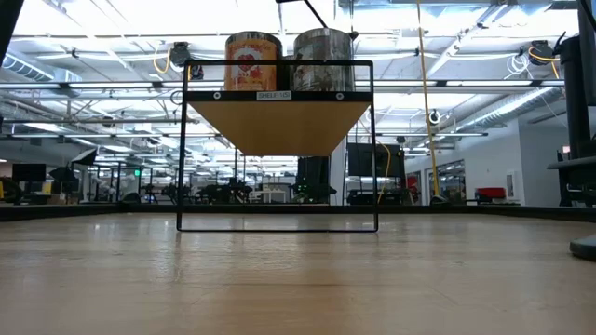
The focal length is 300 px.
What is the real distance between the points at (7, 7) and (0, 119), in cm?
15.0
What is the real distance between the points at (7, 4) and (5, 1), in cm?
0.5
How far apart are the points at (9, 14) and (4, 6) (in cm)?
1.2
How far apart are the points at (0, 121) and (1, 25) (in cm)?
12.7
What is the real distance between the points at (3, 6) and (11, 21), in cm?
2.2
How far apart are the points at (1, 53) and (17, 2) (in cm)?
7.5
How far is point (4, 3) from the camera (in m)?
0.399
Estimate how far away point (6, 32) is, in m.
0.413
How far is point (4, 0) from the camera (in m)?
0.398
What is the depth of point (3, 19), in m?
0.403
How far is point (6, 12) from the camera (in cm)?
40.6
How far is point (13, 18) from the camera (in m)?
0.419
